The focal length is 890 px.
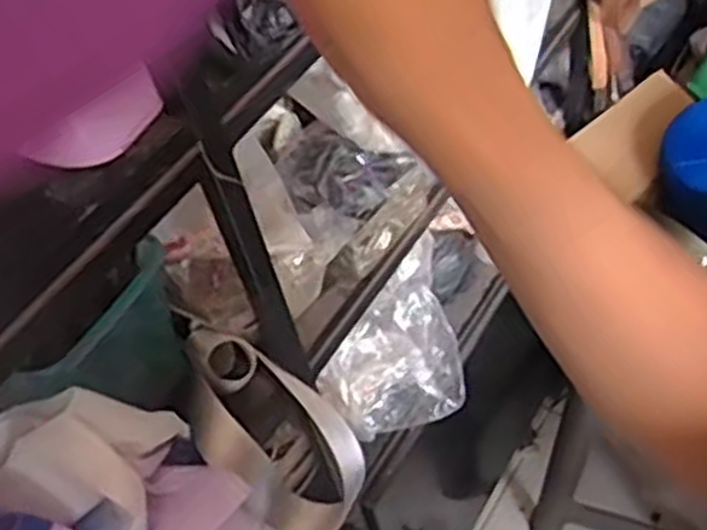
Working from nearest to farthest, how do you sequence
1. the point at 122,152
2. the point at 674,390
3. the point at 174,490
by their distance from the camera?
the point at 674,390, the point at 122,152, the point at 174,490

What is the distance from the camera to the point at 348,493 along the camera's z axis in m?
0.724

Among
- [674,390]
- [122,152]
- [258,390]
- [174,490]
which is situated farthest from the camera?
[258,390]

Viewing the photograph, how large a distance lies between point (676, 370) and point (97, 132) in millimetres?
342

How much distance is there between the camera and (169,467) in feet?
2.113

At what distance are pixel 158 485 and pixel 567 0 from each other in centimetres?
66.7

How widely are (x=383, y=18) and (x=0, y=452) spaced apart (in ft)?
1.719

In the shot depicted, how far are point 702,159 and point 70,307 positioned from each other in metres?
0.799

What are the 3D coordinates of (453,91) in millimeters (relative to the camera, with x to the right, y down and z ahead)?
(24, -41, 209)

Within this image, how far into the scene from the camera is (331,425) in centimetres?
71.6

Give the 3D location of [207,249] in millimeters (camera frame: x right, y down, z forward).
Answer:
(-106, -11, 680)

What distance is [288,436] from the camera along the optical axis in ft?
2.869

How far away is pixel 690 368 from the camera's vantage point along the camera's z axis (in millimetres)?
288

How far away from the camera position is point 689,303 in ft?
0.912

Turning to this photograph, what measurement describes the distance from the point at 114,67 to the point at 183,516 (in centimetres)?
50.5

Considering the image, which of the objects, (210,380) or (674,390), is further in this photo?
(210,380)

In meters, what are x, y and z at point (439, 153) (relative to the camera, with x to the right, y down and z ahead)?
(0.022, -0.028, 0.226)

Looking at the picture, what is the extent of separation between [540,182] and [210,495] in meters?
0.473

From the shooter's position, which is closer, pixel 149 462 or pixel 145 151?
pixel 145 151

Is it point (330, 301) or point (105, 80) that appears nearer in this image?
point (105, 80)

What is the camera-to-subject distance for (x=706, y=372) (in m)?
0.291

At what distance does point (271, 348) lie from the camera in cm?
71.7

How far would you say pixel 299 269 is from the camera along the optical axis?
73.2 centimetres
